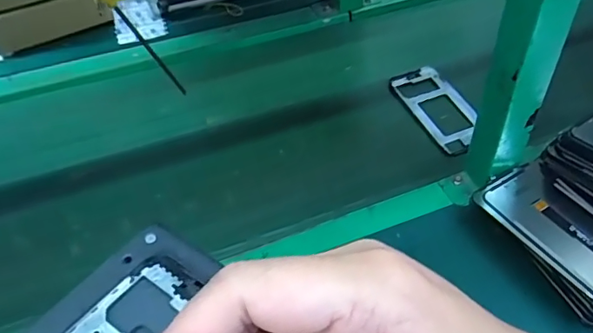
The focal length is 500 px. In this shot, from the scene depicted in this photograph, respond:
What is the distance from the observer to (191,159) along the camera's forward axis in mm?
630

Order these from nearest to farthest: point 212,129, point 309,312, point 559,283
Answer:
point 309,312 → point 559,283 → point 212,129

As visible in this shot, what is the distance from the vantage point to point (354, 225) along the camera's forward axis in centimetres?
52.3

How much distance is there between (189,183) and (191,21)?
1.072 feet

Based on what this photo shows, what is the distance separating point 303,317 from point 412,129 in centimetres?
52.5

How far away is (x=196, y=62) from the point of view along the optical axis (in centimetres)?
76.4

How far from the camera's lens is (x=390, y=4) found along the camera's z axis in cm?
81.0

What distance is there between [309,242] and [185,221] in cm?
14.0

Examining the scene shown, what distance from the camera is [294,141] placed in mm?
633

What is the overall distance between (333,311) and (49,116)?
665mm

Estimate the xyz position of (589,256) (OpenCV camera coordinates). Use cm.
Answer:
(26.5, 8.0, 42.0)

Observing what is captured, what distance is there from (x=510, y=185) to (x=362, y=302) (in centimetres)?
40.9

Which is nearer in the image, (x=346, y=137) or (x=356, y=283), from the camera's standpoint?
(x=356, y=283)

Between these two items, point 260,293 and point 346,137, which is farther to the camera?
point 346,137

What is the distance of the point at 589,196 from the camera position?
0.475 meters

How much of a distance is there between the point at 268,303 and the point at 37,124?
2.144ft

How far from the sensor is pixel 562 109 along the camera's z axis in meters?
0.976

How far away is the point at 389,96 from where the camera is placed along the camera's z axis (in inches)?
26.65

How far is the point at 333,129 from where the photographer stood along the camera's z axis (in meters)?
0.643

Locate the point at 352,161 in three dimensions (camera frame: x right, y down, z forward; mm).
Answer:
(70, -6, 617)

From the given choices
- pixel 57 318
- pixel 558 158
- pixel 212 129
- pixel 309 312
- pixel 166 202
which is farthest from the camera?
pixel 212 129

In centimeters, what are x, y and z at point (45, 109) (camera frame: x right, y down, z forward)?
(-32.2, -7.1, 71.2)

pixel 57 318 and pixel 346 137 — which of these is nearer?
pixel 57 318
